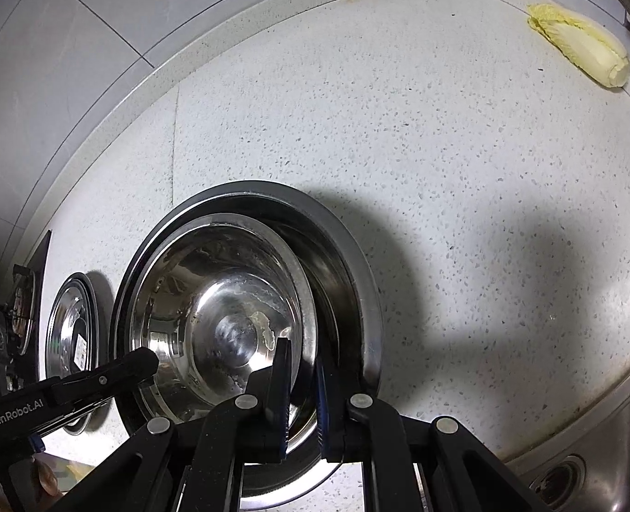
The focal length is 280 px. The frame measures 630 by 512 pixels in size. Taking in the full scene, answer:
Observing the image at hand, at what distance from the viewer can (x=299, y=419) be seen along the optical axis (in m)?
0.10

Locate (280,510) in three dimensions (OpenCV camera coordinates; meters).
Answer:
(-0.019, 0.161, 0.123)

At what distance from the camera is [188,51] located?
0.34 meters

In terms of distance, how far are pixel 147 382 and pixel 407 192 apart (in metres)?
0.20

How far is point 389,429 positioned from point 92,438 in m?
0.34

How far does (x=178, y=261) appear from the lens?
0.15 meters

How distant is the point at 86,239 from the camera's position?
1.044 feet

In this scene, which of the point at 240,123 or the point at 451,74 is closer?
the point at 451,74

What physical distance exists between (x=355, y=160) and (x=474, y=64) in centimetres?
17.1

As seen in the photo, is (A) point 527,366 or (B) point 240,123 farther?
(B) point 240,123

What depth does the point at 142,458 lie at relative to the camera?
0.04 m

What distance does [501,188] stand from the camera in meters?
0.15

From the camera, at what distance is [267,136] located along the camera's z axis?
0.23m

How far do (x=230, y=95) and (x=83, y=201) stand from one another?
33.6 centimetres

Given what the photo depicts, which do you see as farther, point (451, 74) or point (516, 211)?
point (451, 74)

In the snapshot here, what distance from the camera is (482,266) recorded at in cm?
14.1

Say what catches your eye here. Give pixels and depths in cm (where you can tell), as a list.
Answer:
- small shiny steel bowl (222, 319): 16.0 cm
- larger dark-rimmed steel basin (360, 287): 11.1 cm
- barcode label (81, 353): 23.5 cm
- pale cabbage (580, 43)
- sink (594, 471)

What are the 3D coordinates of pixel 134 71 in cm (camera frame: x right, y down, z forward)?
(-30.0, -32.8, 33.3)
